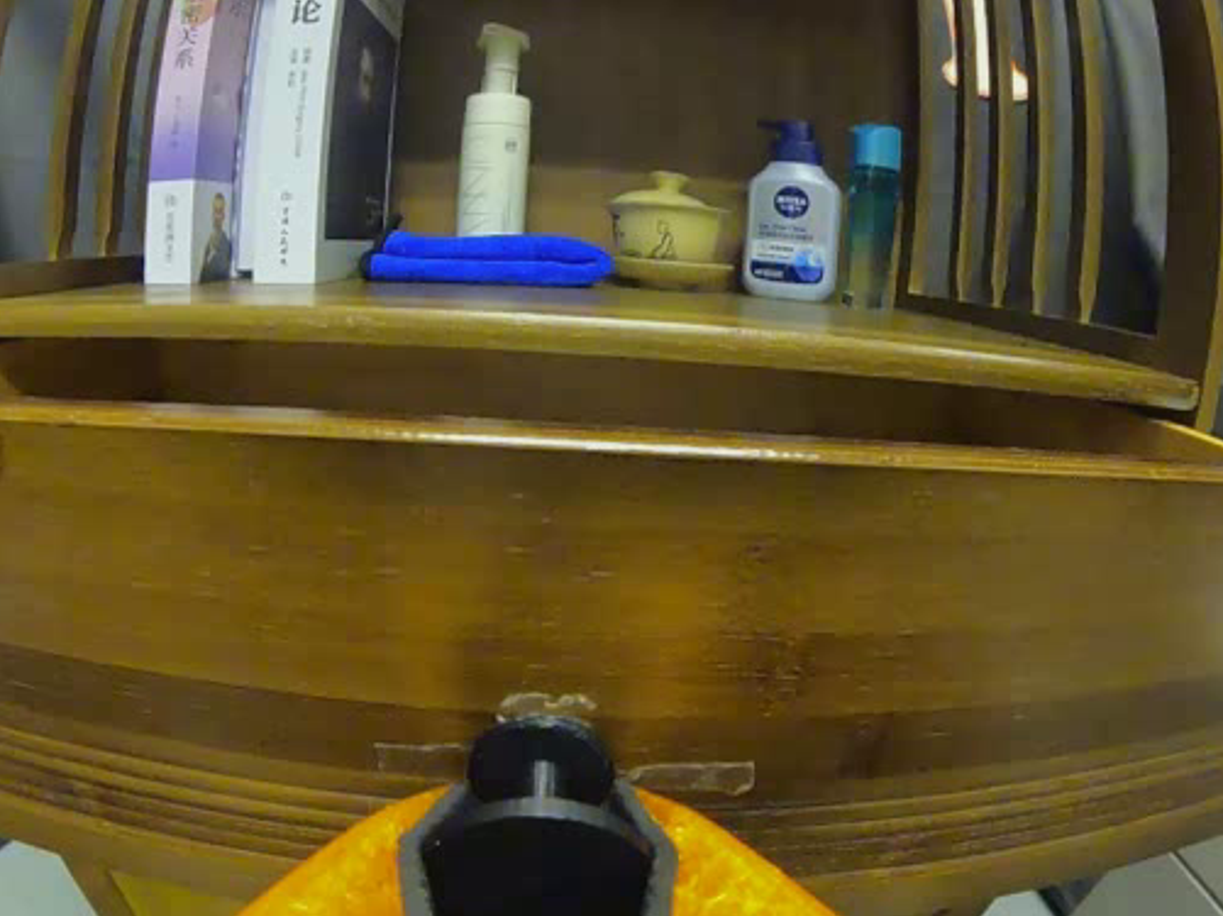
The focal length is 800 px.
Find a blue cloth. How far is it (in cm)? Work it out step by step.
Pixel: (535, 260)
Endpoints: (369, 255), (611, 263)
Span in the image = sqrt((611 - 369)^2 + (263 - 255)^2) = 242 px
Real span: about 13.4 cm
Depth = focal length * real span / span in the image = 800 * 13.4 / 242 = 44.3 cm
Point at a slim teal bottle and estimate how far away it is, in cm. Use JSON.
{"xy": [872, 186], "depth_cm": 45.0}
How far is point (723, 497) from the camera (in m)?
0.13
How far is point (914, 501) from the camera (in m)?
0.13
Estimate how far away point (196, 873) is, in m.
0.15
